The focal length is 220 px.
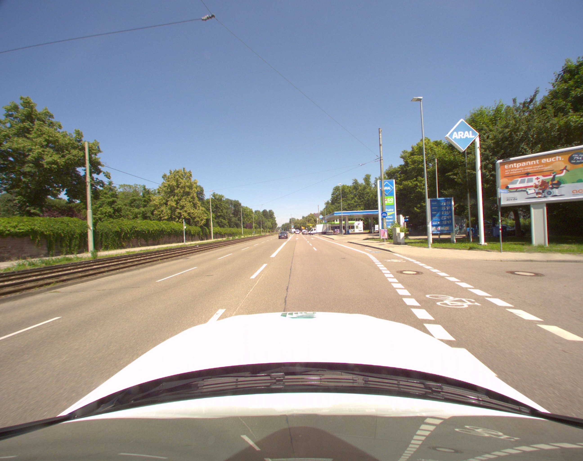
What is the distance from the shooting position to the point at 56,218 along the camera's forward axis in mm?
18189

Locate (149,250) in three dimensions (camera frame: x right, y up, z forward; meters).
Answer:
(-14.40, -2.11, 21.57)

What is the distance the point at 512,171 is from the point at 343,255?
11455 millimetres

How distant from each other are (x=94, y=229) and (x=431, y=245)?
29.8 meters

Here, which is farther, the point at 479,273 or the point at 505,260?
the point at 505,260

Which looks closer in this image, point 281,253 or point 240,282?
point 240,282

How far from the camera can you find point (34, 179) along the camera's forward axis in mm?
19639

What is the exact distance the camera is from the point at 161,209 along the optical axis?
42.1 meters

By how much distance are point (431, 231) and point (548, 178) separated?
6.42m

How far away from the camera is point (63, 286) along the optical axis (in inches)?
270

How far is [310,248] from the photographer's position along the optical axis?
61.2ft

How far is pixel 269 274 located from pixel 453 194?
1767cm

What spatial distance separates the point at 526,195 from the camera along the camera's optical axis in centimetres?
1285

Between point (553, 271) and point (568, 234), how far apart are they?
2405 cm

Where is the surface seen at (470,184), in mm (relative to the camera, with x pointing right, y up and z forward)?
(12718, 3238, 15897)

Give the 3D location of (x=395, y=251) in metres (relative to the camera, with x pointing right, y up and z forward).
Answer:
(6.49, -1.43, 14.23)

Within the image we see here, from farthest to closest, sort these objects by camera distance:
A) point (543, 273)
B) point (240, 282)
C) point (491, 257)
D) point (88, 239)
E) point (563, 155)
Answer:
1. point (88, 239)
2. point (563, 155)
3. point (491, 257)
4. point (543, 273)
5. point (240, 282)

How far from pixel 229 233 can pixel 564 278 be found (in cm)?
6711

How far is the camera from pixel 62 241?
1855 cm

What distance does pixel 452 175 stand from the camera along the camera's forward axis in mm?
20635

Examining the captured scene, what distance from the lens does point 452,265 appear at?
348 inches

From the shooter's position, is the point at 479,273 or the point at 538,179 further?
the point at 538,179

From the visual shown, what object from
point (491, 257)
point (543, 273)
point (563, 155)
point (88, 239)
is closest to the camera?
point (543, 273)
